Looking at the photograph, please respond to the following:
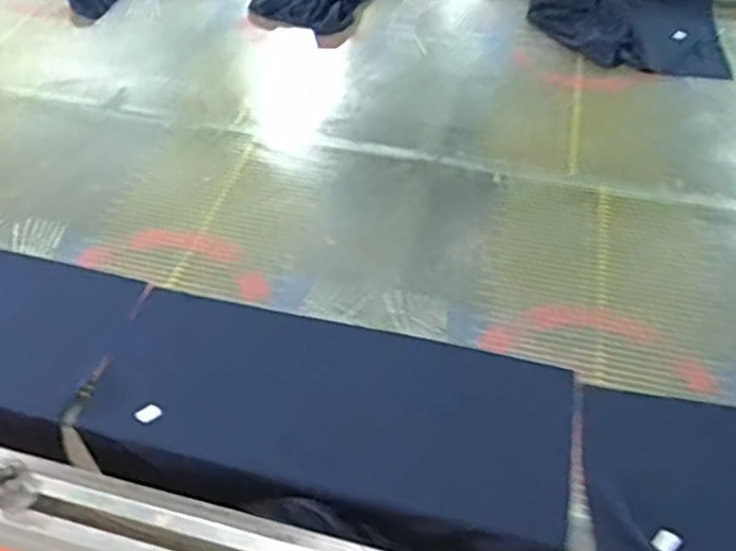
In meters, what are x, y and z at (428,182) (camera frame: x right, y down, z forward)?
(0.081, -0.128, 1.040)

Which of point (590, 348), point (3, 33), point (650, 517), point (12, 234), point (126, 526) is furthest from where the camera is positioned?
point (3, 33)

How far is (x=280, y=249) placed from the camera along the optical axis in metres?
0.93

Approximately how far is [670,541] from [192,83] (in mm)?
943

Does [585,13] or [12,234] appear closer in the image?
[12,234]

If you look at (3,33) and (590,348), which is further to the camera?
(3,33)

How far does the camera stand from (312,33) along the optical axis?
4.249ft

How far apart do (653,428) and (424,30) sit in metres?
0.85

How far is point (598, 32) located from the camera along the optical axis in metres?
1.25

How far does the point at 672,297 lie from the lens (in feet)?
2.91

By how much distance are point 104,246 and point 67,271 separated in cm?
5.7

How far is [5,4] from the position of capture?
1.36m

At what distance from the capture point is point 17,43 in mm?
1263

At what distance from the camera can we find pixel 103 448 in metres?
0.74

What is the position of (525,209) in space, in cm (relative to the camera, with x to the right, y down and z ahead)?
(20.3, -8.7, 99.8)

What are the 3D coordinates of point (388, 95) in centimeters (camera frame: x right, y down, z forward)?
(2.9, -28.0, 117.0)

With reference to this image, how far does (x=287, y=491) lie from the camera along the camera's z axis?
2.362 feet

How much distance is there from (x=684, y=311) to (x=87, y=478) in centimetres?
65.9

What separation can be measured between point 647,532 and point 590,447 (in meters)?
0.09

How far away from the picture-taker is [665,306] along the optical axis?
875 mm

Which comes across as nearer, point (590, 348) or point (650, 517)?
point (650, 517)

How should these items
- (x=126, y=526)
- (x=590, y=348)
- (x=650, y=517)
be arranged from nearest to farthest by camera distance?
(x=126, y=526) < (x=650, y=517) < (x=590, y=348)

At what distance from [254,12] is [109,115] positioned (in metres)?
0.35
